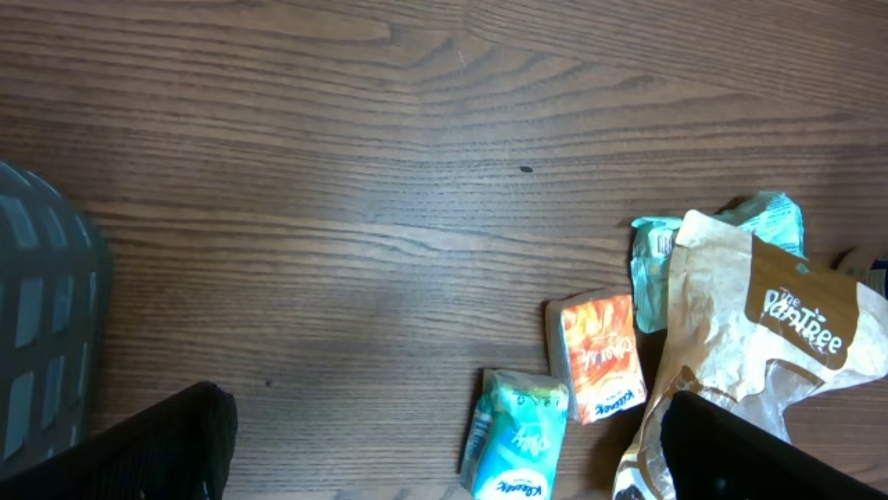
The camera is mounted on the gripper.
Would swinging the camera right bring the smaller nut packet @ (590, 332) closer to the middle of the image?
Yes
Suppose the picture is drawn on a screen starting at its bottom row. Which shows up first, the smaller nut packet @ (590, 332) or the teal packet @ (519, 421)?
The teal packet
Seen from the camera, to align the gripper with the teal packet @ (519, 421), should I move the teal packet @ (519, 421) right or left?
Left
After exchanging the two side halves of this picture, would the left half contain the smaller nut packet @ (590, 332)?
Yes
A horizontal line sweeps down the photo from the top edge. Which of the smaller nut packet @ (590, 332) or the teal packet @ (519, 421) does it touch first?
The smaller nut packet
